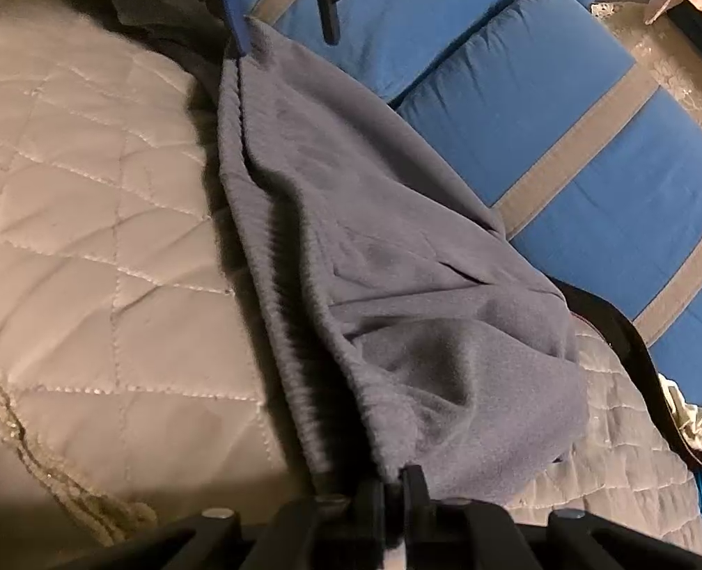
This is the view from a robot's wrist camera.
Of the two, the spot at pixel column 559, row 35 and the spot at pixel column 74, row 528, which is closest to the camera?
The spot at pixel column 74, row 528

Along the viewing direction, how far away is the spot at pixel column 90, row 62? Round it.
23 centimeters

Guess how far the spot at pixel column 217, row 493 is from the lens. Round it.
13 centimeters

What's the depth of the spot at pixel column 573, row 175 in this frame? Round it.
56 centimeters

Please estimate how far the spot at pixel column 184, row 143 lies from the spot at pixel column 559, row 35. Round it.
53 centimeters

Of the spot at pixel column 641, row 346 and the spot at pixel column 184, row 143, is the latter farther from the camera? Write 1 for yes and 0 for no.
0

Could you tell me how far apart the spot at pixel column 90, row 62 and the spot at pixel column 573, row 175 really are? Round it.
51 centimeters

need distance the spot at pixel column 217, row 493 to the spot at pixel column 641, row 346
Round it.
55 centimeters

